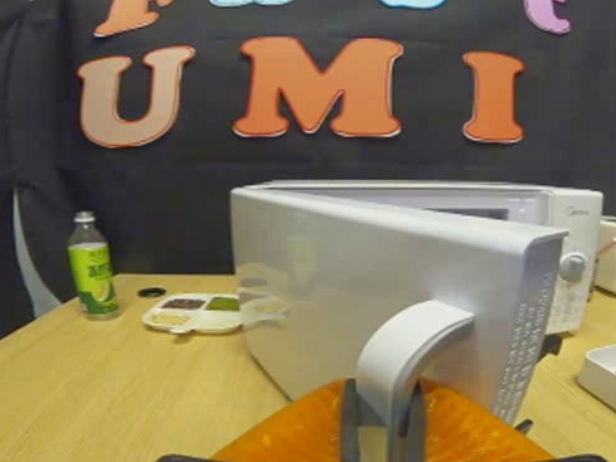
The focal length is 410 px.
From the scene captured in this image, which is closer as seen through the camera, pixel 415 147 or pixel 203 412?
pixel 203 412

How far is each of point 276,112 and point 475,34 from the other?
53.6cm

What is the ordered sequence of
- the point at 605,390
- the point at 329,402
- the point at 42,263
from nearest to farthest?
the point at 329,402 < the point at 605,390 < the point at 42,263

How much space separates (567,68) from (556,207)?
751mm

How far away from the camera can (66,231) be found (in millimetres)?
1017

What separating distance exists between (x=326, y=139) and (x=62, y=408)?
0.767m

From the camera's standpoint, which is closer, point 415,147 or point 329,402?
point 329,402

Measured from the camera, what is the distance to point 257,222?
1.087 feet

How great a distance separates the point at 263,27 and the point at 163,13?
293 millimetres

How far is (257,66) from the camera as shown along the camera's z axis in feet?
2.796

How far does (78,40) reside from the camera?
0.887 metres

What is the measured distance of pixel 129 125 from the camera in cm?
90.7

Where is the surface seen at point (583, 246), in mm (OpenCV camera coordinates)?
(312, 21, 381)

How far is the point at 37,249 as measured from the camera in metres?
0.992

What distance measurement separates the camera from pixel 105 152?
0.920 m

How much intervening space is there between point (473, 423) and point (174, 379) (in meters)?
0.409

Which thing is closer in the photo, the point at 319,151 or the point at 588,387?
the point at 588,387

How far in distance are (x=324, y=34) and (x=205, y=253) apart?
65.1 centimetres

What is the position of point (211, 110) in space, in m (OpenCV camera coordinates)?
(-0.232, -0.314, 0.879)

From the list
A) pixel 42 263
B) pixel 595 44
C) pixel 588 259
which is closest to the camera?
pixel 588 259

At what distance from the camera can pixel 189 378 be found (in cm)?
42.8

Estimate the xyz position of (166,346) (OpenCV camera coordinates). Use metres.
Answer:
(-0.199, 0.179, 0.513)

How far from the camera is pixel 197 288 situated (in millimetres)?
800
